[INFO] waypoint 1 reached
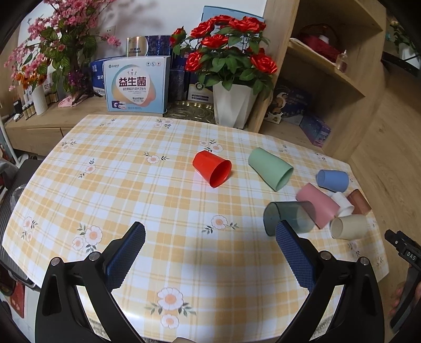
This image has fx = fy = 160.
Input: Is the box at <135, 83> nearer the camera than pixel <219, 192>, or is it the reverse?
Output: Pixel <219, 192>
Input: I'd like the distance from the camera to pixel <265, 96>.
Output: Approximately 41.9cm
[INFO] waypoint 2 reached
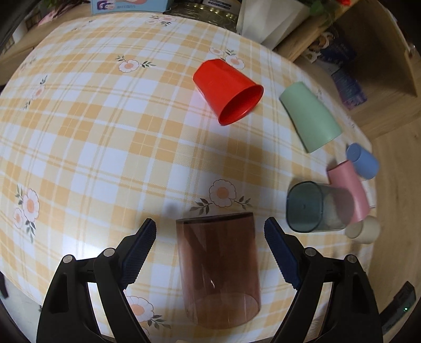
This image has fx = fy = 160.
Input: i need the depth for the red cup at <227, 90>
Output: Approximately 14.4cm
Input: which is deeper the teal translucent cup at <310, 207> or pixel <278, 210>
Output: Pixel <278, 210>
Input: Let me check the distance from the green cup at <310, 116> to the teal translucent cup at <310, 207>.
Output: Approximately 13.2cm
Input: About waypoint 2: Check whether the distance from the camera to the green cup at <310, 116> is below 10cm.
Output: No
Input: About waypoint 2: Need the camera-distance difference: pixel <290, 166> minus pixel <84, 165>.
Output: Approximately 8.2cm
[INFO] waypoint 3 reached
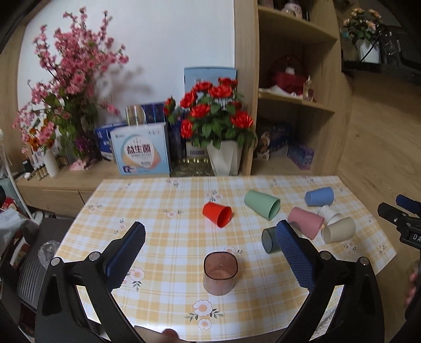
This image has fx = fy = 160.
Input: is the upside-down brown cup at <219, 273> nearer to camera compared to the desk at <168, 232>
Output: Yes
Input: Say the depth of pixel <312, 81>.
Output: Approximately 65.0cm
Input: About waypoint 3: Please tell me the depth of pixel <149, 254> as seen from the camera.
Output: Approximately 36.7cm
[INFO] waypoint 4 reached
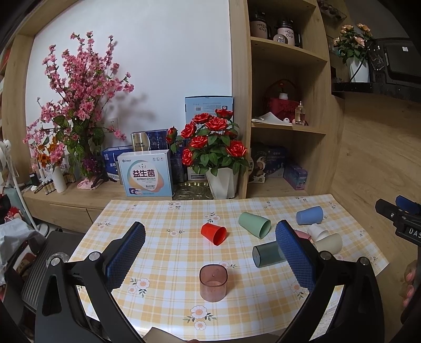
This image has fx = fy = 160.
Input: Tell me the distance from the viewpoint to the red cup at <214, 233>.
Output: Approximately 48.0cm
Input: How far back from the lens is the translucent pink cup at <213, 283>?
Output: Approximately 30.2cm
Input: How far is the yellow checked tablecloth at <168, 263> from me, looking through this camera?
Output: Approximately 42.6cm
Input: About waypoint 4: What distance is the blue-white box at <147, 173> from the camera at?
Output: Approximately 78.5cm
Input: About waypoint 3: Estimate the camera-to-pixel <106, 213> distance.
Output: Approximately 47.8cm
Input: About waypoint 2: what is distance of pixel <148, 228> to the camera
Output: Approximately 9.1cm
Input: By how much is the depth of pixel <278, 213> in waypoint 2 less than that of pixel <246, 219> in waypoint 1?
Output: 12.0cm
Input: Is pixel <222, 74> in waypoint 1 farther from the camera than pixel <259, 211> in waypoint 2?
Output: Yes
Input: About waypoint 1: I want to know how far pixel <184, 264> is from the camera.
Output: Approximately 23.2cm
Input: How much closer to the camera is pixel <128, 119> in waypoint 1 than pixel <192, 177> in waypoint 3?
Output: 19.4cm
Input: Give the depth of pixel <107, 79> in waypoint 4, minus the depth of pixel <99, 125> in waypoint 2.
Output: 66.0cm
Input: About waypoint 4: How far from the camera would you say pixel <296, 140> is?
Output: Approximately 94.2cm
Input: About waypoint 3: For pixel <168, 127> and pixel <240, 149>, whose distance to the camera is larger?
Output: Pixel <168, 127>
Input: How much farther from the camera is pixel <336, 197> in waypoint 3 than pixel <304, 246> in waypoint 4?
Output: 48.0cm
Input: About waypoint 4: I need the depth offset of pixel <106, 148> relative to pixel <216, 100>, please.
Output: Approximately 17.3cm
